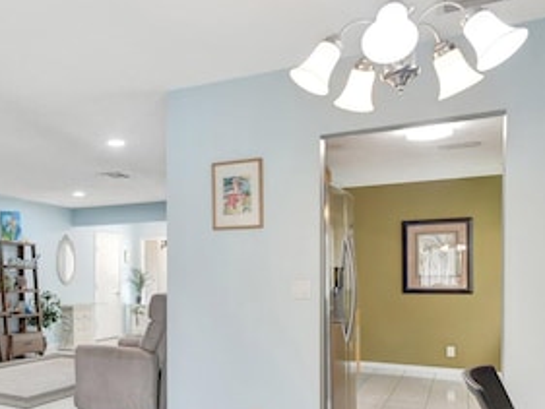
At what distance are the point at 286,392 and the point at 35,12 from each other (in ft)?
8.22

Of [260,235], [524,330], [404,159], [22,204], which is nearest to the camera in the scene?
[524,330]

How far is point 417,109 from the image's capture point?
128 inches

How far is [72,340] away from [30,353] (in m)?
1.28

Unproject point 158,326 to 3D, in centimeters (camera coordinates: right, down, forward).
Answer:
(-96, 102, 429)

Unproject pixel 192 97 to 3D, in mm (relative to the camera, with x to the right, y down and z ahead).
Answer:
(-559, -697, 3683)

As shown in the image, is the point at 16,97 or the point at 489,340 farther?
the point at 489,340

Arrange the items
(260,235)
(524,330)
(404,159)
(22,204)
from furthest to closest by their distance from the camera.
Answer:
(22,204), (404,159), (260,235), (524,330)

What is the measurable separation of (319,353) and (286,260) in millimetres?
592

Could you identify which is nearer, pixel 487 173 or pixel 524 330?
pixel 524 330

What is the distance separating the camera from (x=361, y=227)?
7.07 meters

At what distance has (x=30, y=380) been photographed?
549 cm

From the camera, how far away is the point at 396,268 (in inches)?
271

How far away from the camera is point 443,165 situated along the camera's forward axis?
6.26 meters

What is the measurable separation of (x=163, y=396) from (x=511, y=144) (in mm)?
2994

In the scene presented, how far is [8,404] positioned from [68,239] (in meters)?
4.82

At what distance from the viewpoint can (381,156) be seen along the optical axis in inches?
223

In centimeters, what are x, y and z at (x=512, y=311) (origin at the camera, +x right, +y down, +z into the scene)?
(115, 56, 294)

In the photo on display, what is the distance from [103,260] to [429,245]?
5968mm

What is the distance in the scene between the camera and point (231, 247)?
3481 millimetres

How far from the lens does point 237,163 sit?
3.51 metres

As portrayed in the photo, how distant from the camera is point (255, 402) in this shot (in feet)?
10.9

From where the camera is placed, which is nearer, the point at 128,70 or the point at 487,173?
the point at 128,70
